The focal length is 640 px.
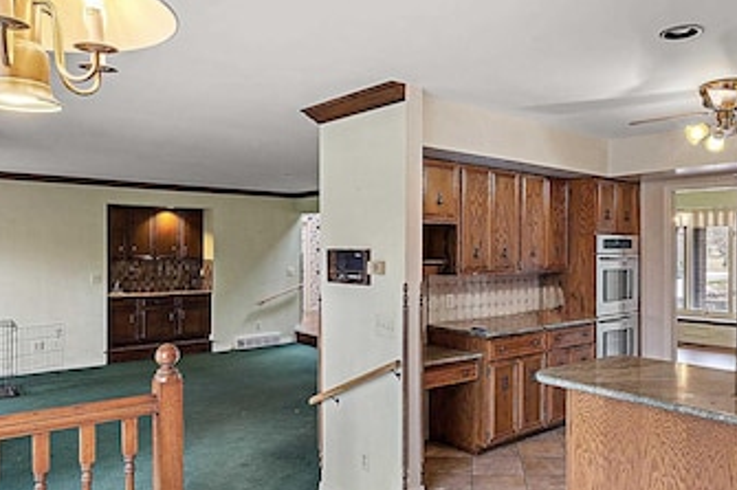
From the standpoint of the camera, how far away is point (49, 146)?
6623 millimetres

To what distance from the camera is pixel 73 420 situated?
98.7 inches

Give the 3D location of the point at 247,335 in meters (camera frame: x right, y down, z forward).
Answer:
(-1.87, 1.47, 10.64)

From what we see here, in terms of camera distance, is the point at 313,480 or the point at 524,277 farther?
the point at 524,277

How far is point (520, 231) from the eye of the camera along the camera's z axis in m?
5.20

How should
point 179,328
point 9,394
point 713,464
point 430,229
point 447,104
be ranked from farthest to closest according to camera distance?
point 179,328, point 9,394, point 430,229, point 447,104, point 713,464

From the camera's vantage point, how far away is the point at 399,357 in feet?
12.7

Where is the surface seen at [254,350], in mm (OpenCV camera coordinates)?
(-1736, 1685, 10438)

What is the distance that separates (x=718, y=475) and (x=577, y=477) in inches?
26.4

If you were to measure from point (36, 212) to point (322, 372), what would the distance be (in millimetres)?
6020

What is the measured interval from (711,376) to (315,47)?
243 centimetres

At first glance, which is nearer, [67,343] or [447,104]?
[447,104]

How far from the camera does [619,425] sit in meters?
2.59

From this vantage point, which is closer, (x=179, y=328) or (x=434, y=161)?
(x=434, y=161)

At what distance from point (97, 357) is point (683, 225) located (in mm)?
8127

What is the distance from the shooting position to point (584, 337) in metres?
5.29

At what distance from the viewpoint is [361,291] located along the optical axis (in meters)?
4.18

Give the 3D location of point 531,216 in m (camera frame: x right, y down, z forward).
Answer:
(1.41, -0.24, 5.30)

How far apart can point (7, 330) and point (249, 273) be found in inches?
131

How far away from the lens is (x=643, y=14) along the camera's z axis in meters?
2.57

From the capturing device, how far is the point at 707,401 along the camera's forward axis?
227 centimetres

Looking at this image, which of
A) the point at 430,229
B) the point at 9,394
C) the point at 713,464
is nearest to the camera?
the point at 713,464

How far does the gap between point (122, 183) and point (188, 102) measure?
17.6ft
